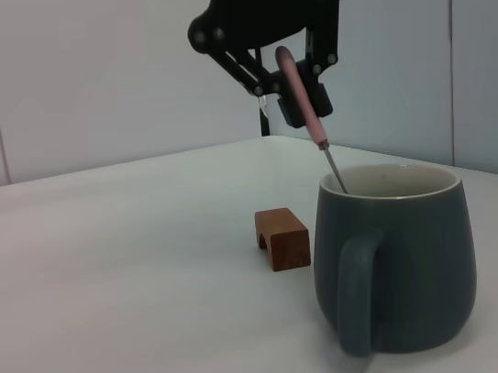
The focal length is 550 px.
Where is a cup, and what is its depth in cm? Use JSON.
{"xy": [396, 272], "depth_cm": 27.5}
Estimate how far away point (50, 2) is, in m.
0.791
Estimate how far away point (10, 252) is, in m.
0.505
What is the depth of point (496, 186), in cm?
59.5
